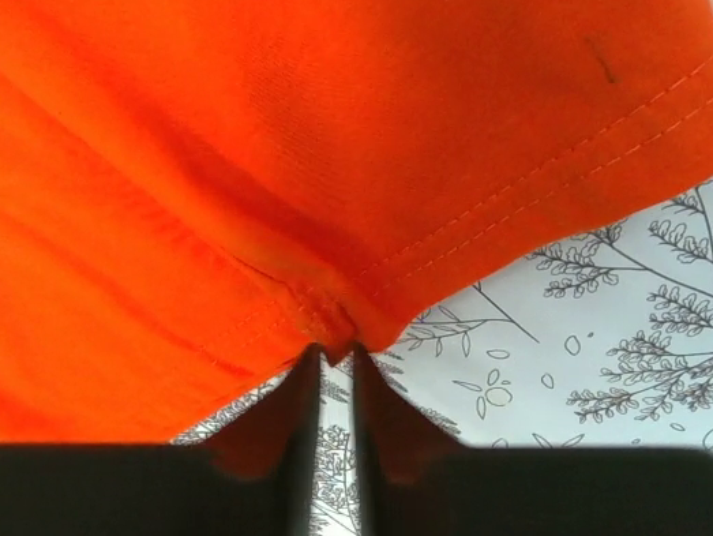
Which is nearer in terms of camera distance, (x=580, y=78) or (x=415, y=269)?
(x=580, y=78)

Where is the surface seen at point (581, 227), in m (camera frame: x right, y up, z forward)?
(0.051, 0.009, 0.124)

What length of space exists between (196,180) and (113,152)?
0.079 feet

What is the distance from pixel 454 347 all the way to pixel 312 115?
3.11 inches

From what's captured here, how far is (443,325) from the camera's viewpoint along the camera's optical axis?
15.7 cm

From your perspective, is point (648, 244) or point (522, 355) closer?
point (648, 244)

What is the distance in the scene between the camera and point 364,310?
14.9 cm

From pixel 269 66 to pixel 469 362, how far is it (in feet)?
0.329

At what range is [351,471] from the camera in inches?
7.95

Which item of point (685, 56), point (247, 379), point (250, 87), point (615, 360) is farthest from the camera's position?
point (247, 379)

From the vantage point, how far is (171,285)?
16.6cm

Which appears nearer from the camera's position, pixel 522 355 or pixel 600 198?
pixel 600 198

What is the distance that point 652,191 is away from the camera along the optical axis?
11.6cm

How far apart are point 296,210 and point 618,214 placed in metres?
0.077

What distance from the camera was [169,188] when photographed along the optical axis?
0.143 meters

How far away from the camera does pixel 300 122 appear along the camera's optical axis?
0.418 feet

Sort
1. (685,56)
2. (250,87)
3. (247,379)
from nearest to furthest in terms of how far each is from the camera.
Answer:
(685,56) < (250,87) < (247,379)

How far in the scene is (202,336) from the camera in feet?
0.576

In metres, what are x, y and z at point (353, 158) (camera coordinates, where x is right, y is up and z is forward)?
(-0.001, 0.026, 0.129)

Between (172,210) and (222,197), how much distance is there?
0.057 feet

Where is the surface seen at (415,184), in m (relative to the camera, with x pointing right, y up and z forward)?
(0.014, 0.020, 0.130)

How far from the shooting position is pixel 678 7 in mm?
99

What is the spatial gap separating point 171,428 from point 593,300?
0.157 metres
